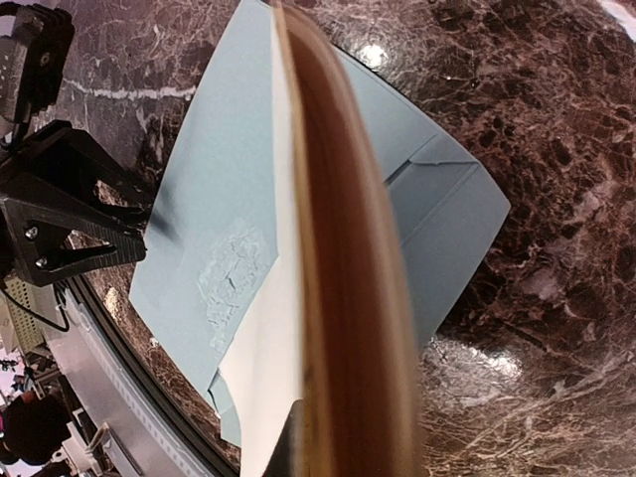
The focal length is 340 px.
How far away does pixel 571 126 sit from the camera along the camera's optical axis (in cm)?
7.2

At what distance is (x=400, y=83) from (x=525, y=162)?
0.046m

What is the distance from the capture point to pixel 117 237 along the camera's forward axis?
14.9cm

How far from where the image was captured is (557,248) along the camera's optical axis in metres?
0.082

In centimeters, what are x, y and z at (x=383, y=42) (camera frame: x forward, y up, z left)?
(9.8, 6.5, -2.5)

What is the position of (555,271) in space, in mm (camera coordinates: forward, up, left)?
(84, -10, -74)

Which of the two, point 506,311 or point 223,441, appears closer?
point 506,311

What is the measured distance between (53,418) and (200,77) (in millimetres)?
2810

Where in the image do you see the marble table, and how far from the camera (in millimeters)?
(556, 199), 80 millimeters

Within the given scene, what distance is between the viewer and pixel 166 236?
0.182m

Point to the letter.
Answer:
(348, 299)

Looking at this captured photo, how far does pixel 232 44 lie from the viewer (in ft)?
0.432

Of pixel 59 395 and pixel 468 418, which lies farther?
pixel 59 395

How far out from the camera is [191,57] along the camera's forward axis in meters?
0.149

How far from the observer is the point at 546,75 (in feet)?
0.239

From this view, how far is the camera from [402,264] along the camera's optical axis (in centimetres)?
10.7

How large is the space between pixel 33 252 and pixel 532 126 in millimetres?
223

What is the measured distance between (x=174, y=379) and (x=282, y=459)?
0.210 meters
